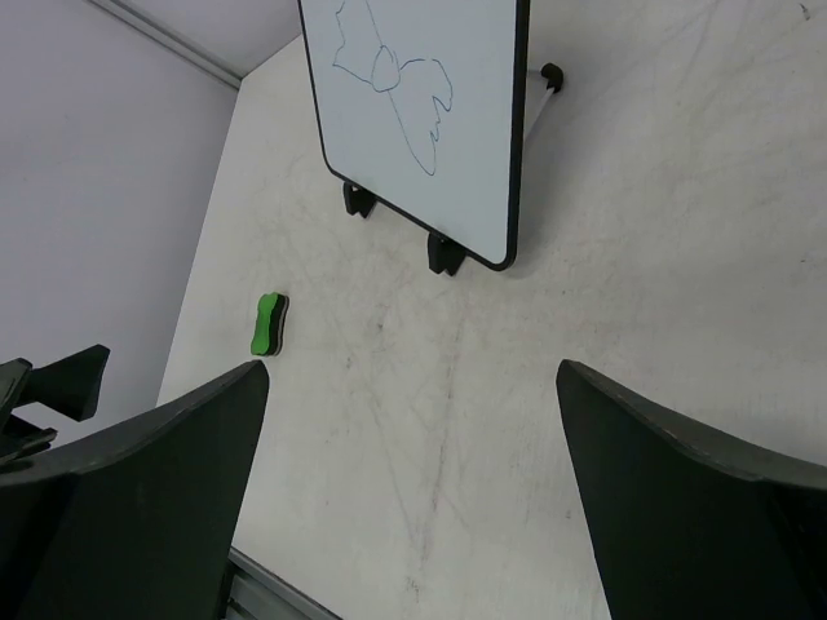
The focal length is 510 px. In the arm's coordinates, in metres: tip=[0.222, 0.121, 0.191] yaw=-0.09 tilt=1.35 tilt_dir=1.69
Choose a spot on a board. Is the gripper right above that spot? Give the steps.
Board: at (418, 80)
Spot straight below the gripper: (646, 442)
Error right in the image ≈ -0.075 m
Error up in the image ≈ 0.241 m
Image right, in the arm's axes = (cos(yaw), sin(yaw)) = (cos(-0.09), sin(-0.09)) = (0.996, -0.090)
Image up, in the arm's axes = (-sin(yaw), cos(yaw)) = (0.090, 0.996)
Move = error right × image right + error up × image up = -0.075 × (0.996, -0.090) + 0.241 × (0.090, 0.996) = (-0.053, 0.247) m
New position = tip + move = (0.222, 0.121) + (-0.053, 0.247) = (0.169, 0.368) m
Length of the move = √((-0.053)² + 0.247²) = 0.253 m
Lined up (within 0.02 m)? 0.253 ≥ 0.02, so no
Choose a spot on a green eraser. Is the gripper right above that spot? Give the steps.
Green eraser: at (274, 304)
Spot straight below the gripper: (646, 442)
Error right in the image ≈ -0.368 m
Error up in the image ≈ 0.186 m
Image right, in the arm's axes = (cos(yaw), sin(yaw)) = (cos(-0.09), sin(-0.09)) = (0.996, -0.090)
Image up, in the arm's axes = (-sin(yaw), cos(yaw)) = (0.090, 0.996)
Move = error right × image right + error up × image up = -0.368 × (0.996, -0.090) + 0.186 × (0.090, 0.996) = (-0.350, 0.218) m
New position = tip + move = (0.222, 0.121) + (-0.350, 0.218) = (-0.128, 0.339) m
Length of the move = √((-0.350)² + 0.218²) = 0.412 m
Lined up (within 0.02 m)? 0.412 ≥ 0.02, so no
